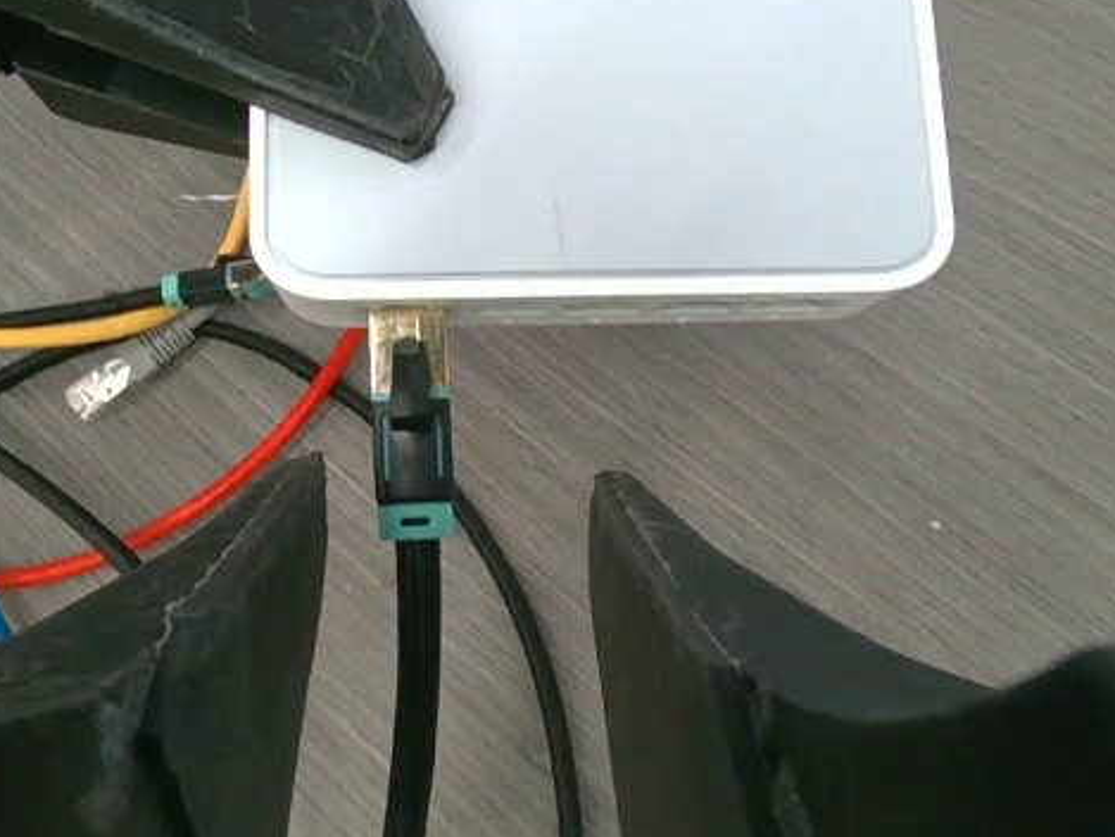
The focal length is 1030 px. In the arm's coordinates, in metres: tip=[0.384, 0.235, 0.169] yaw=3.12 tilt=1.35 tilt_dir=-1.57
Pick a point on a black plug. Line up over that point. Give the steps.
Black plug: at (407, 436)
Where the gripper would land: (445, 485)
Gap right in the image ≈ -0.005 m
Gap up in the image ≈ 0.007 m
Image right, in the arm's axes = (cos(yaw), sin(yaw)) = (cos(3.12), sin(3.12)) = (-1.000, 0.022)
Image up, in the arm's axes = (-sin(yaw), cos(yaw)) = (-0.022, -1.000)
Move = gap right × image right + gap up × image up = -0.005 × (-1.000, 0.022) + 0.007 × (-0.022, -1.000) = (0.005, -0.007) m
Target = tip + move = (0.384, 0.235) + (0.005, -0.007) = (0.389, 0.228) m
Distance to move = √(0.005² + (-0.007)²) = 0.009 m
Lined up to begin with (within 0.02 m)? 0.009 < 0.02, so yes
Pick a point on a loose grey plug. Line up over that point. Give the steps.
Loose grey plug: at (117, 379)
Where the gripper would land: (445, 485)
Gap right in the image ≈ -0.122 m
Gap up in the image ≈ 0.091 m
Image right, in the arm's axes = (cos(yaw), sin(yaw)) = (cos(3.12), sin(3.12)) = (-1.000, 0.022)
Image up, in the arm's axes = (-sin(yaw), cos(yaw)) = (-0.022, -1.000)
Move = gap right × image right + gap up × image up = -0.122 × (-1.000, 0.022) + 0.091 × (-0.022, -1.000) = (0.120, -0.094) m
Target = tip + move = (0.384, 0.235) + (0.120, -0.094) = (0.504, 0.141) m
Distance to move = √(0.120² + (-0.094)²) = 0.152 m
Lined up to begin with (within 0.02 m)? 0.152 ≥ 0.02, so no
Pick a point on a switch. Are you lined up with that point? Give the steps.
Switch: at (595, 55)
Where the gripper would land: (445, 485)
Gap right in the image ≈ 0.024 m
Gap up in the image ≈ 0.059 m
Image right, in the arm's axes = (cos(yaw), sin(yaw)) = (cos(3.12), sin(3.12)) = (-1.000, 0.022)
Image up, in the arm's axes = (-sin(yaw), cos(yaw)) = (-0.022, -1.000)
Move = gap right × image right + gap up × image up = 0.024 × (-1.000, 0.022) + 0.059 × (-0.022, -1.000) = (-0.025, -0.058) m
Target = tip + move = (0.384, 0.235) + (-0.025, -0.058) = (0.359, 0.177) m
Distance to move = √((-0.025)² + (-0.058)²) = 0.063 m
Lined up (within 0.02 m)? 0.063 ≥ 0.02, so no
